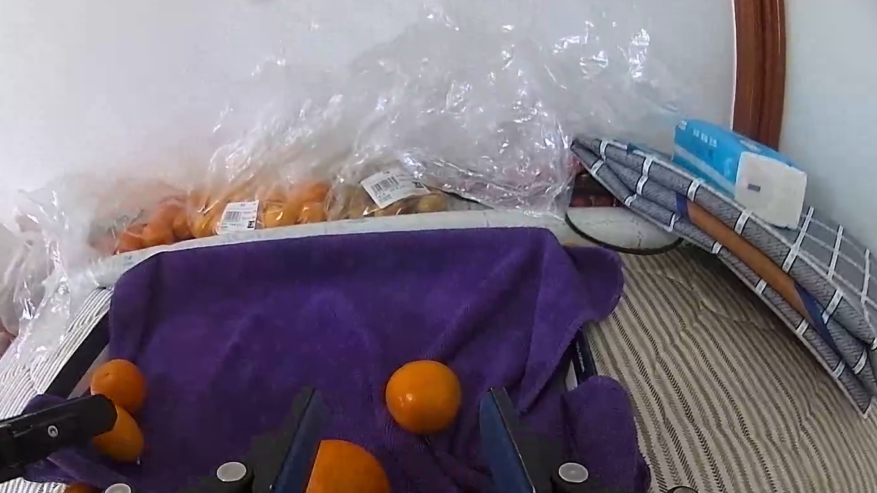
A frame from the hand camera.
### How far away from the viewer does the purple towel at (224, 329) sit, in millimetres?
around 261mm

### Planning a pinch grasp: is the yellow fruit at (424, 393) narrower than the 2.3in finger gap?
yes

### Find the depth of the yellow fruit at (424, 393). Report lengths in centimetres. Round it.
around 16cm

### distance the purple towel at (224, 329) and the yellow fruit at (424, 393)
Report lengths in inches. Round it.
around 7in

